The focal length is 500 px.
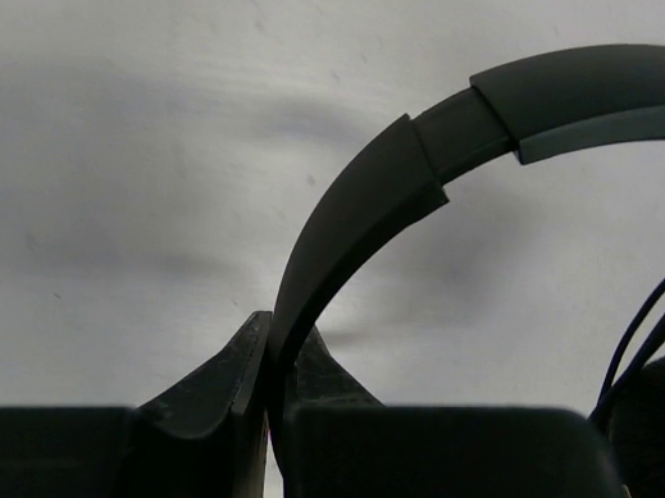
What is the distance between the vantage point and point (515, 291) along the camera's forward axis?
251 mm

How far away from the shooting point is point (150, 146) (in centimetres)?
19.1

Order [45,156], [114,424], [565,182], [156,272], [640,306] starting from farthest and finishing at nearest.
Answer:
[640,306]
[565,182]
[156,272]
[45,156]
[114,424]

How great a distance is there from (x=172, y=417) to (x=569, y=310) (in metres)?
0.24

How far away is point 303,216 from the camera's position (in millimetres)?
213

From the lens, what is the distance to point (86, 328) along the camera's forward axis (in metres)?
0.20

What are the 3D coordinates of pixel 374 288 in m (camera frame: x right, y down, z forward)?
(0.019, 0.018, 0.230)

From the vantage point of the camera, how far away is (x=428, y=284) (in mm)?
237

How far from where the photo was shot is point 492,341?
0.835 ft

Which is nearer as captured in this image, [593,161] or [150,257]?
[150,257]

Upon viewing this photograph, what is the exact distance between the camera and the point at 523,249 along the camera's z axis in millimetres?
247

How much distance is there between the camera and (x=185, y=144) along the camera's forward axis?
0.19 metres

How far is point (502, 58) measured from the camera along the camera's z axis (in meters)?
0.22

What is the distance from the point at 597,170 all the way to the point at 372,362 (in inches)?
5.58

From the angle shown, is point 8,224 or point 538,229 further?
point 538,229

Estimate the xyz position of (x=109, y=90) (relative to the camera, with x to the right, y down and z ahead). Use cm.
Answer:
(-8.2, -5.9, 18.2)

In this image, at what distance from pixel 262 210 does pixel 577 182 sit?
5.96 inches

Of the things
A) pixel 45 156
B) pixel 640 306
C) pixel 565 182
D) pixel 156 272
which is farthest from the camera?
pixel 640 306

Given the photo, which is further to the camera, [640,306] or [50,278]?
[640,306]

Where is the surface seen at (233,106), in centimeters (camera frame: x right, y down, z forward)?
(-3.9, -5.5, 19.6)

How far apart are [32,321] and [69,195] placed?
0.05m

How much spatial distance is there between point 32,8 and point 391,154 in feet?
0.51
